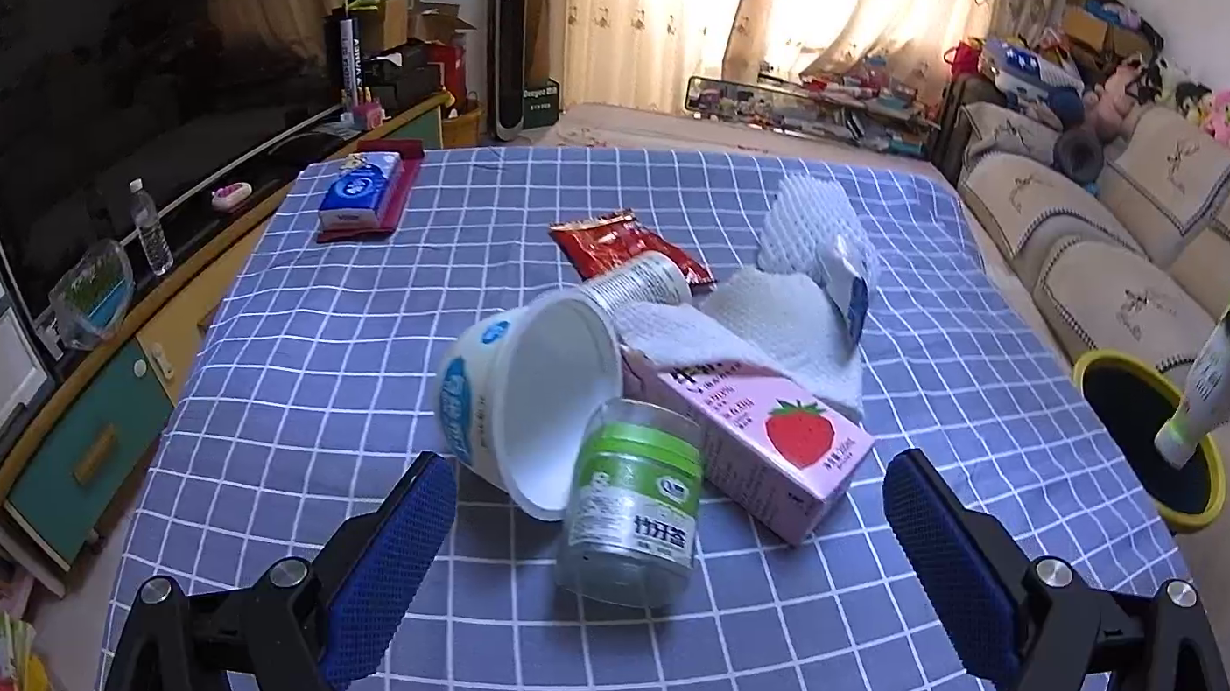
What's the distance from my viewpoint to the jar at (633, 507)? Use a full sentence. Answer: In camera coordinates, the jar at (633, 507) has a depth of 0.176 m.
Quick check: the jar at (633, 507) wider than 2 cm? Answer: yes
